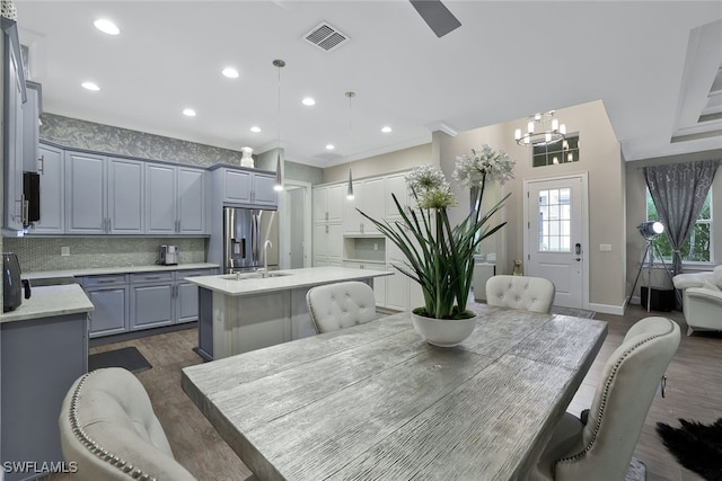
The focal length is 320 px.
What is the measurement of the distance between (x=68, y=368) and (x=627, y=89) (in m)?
5.01

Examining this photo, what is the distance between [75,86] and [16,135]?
226cm

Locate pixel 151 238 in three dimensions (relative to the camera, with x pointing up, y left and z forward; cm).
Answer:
(3, 300, 457)

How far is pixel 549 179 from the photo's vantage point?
19.0 ft

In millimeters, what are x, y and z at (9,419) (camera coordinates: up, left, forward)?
(-903, 1768, 1604)

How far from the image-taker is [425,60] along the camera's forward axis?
9.10ft

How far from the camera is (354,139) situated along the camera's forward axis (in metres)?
5.10

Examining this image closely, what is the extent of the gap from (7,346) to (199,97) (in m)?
2.91

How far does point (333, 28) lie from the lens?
2.38 meters

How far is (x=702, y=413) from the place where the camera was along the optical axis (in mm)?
2250

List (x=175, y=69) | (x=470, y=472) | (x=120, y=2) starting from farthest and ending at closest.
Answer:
(x=175, y=69)
(x=120, y=2)
(x=470, y=472)

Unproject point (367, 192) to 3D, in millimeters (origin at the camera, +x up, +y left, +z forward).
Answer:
(811, -104, 5332)

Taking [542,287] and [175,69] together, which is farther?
[175,69]

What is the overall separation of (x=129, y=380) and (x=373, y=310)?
4.83 ft

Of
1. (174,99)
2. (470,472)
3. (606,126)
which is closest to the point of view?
(470,472)

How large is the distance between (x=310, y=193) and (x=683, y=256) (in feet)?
22.1

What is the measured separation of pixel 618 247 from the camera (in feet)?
16.7

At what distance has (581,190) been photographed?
544cm

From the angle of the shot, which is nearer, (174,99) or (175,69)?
(175,69)

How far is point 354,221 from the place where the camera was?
554 centimetres

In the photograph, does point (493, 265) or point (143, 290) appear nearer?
point (143, 290)

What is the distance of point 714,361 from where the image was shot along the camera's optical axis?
125 inches

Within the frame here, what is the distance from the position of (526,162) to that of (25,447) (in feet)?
23.3
